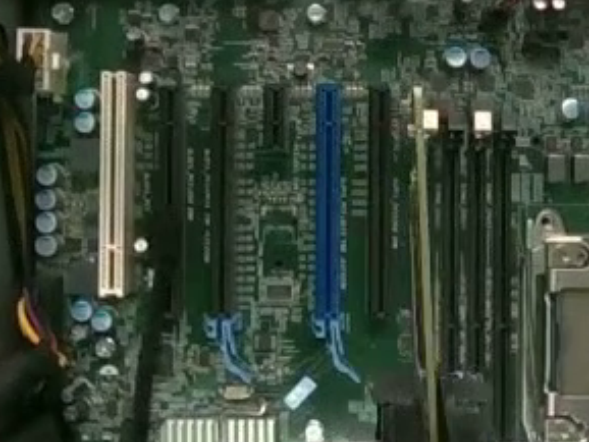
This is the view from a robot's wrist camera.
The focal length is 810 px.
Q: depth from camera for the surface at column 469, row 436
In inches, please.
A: Approximately 4.9 inches.
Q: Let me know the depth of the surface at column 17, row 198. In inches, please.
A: Approximately 12.6 inches.
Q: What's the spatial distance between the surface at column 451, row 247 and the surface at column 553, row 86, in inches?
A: Approximately 3.0 inches.
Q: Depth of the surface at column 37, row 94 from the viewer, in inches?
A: Approximately 12.9 inches.
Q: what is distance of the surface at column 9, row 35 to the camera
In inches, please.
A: Approximately 12.5 inches.
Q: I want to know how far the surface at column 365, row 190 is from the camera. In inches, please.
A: Approximately 12.7 inches.
